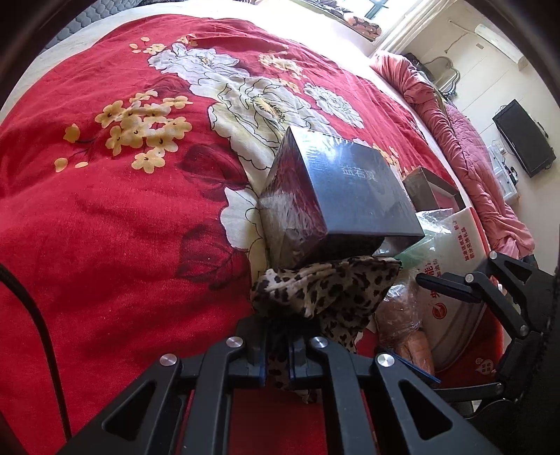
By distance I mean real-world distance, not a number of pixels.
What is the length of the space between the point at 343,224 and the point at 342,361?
53mm

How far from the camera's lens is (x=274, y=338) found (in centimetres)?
8.9

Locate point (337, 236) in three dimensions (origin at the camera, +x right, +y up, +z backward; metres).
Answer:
(0.024, 0.003, -0.084)

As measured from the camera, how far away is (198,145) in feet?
0.459

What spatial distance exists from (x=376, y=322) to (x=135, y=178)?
205mm

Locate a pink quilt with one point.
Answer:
(466,140)

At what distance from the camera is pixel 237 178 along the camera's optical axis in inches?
5.99

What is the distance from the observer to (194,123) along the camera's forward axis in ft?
0.466

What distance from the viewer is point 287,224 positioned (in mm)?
112

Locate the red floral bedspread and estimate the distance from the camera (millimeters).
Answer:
(123, 210), 98 millimeters

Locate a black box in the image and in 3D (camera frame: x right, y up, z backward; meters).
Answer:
[336, 196], at (0.026, 0.021, -0.090)

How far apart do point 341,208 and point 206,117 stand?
13.8 cm

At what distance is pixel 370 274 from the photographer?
94 mm

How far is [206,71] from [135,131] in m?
0.147

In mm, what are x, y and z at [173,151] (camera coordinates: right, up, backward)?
(-75, 67, -131)

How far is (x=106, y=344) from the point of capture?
7.5 cm

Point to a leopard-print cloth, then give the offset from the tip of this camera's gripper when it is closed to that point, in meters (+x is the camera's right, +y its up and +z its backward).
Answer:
(322, 291), offset (0.019, 0.015, 0.041)

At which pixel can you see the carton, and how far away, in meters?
(459, 245), 0.139 meters

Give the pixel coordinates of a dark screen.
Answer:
(525,140)

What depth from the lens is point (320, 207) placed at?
84mm

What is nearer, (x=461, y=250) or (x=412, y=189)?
(x=461, y=250)

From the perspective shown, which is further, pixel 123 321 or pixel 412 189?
pixel 412 189
